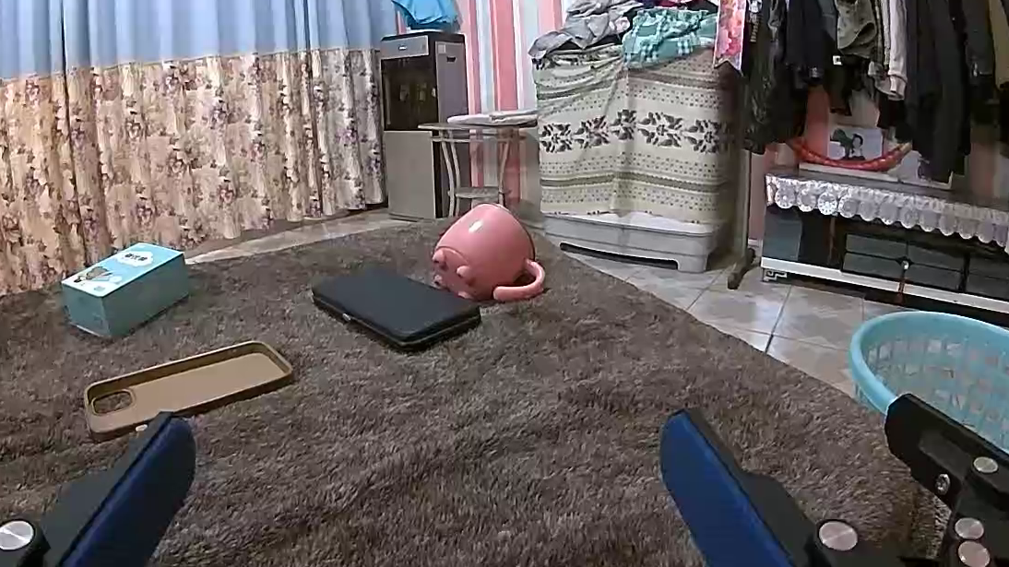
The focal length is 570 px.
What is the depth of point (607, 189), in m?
2.169
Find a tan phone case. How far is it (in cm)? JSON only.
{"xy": [190, 389], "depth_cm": 36.8}
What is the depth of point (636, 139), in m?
2.043
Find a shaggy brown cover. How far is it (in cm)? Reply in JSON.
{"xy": [425, 547], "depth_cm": 22.6}
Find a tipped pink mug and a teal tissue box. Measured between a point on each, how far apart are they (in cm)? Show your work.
Tipped pink mug: pixel (485, 253), depth ≈ 49.3 cm
Teal tissue box: pixel (124, 288), depth ≈ 45.7 cm
Gap across the image ≈ 32.0 cm
Depth gap = 49.3 - 45.7 = 3.6 cm
Total distance = √(gap across the image² + depth gap²) = √(32.0² + 3.6²) = 32.2 cm
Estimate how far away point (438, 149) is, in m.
2.961
